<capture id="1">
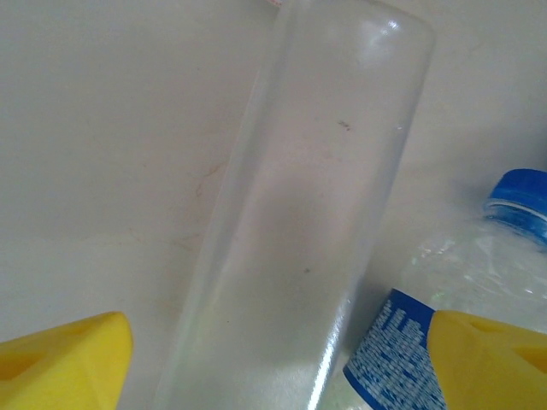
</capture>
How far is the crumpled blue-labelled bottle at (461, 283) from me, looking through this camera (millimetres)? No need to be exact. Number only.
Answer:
152
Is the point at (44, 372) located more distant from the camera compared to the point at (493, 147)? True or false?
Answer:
false
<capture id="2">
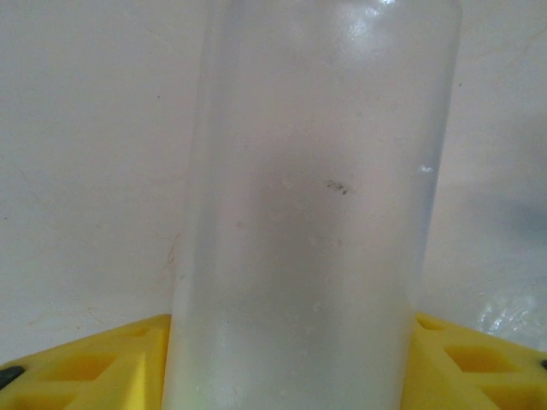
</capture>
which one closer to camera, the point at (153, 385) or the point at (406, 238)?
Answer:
point at (153, 385)
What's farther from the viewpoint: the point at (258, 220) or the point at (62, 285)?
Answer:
point at (62, 285)
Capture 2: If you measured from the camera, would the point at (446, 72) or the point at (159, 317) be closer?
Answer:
point at (159, 317)
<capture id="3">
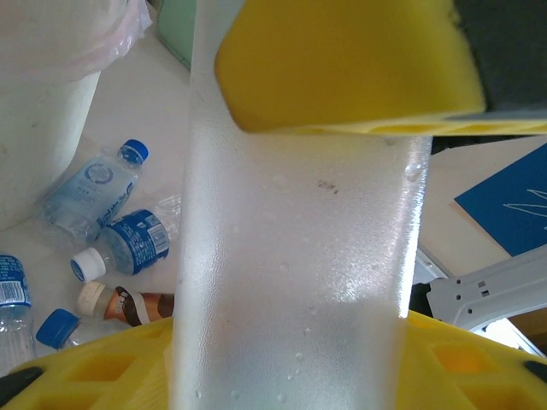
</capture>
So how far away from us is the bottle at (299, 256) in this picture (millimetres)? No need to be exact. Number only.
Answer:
69
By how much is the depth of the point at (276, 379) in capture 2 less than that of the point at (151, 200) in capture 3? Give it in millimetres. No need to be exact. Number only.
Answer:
372
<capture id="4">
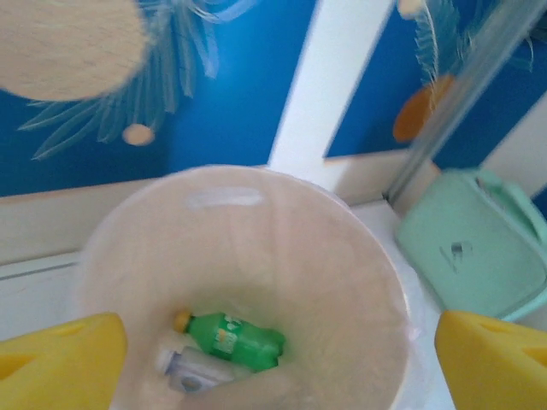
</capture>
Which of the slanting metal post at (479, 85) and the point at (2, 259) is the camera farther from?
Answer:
slanting metal post at (479, 85)
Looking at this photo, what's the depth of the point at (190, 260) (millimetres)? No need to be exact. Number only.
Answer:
397
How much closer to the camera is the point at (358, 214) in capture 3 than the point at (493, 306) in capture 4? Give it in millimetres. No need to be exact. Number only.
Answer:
496
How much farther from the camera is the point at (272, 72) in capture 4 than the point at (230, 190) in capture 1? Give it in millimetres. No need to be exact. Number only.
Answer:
324
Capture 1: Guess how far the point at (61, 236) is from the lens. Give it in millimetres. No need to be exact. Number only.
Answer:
156
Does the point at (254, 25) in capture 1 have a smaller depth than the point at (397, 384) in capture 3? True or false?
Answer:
false
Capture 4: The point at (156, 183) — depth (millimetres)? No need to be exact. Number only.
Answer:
297
